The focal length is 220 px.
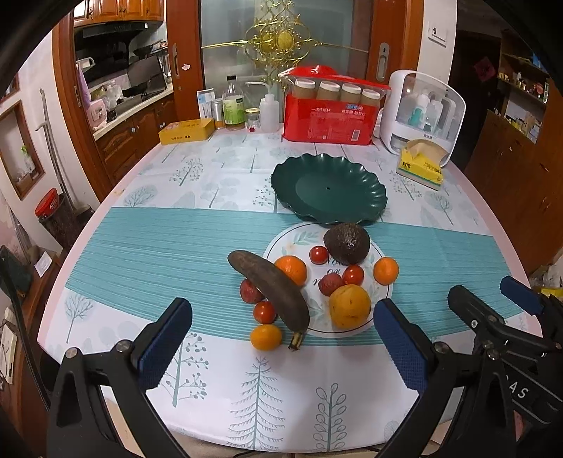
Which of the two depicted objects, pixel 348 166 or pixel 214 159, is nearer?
pixel 348 166

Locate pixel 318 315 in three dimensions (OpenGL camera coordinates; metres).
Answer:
(0.049, -0.099, -0.266)

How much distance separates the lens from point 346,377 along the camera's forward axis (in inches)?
8.28

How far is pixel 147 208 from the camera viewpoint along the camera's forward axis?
0.397 meters

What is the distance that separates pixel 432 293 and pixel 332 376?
0.697 feet

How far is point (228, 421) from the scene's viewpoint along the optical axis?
17.2 centimetres

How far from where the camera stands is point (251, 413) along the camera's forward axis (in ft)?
0.597

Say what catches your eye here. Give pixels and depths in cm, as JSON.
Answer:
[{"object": "avocado", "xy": [347, 243], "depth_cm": 28.6}, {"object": "white plate", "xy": [378, 290], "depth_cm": 28.9}, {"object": "blackened banana", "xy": [271, 289], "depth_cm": 23.6}, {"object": "red package", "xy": [329, 118], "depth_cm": 52.7}, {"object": "empty green dish", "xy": [373, 206], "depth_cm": 39.1}, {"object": "cherry tomato", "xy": [265, 312], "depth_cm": 24.5}]

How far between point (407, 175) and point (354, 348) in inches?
18.70

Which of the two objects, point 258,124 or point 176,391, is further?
point 258,124

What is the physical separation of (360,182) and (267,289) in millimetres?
337

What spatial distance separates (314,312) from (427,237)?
285 mm

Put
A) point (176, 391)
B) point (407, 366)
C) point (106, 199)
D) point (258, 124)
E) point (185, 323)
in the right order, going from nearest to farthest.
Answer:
point (407, 366)
point (185, 323)
point (176, 391)
point (106, 199)
point (258, 124)

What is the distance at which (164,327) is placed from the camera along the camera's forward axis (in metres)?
0.079

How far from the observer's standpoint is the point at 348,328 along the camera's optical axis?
252mm

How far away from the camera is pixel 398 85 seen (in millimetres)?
435

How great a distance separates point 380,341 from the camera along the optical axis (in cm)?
23.8

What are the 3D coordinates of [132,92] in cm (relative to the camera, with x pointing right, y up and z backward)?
(-131.0, 129.1, -124.2)
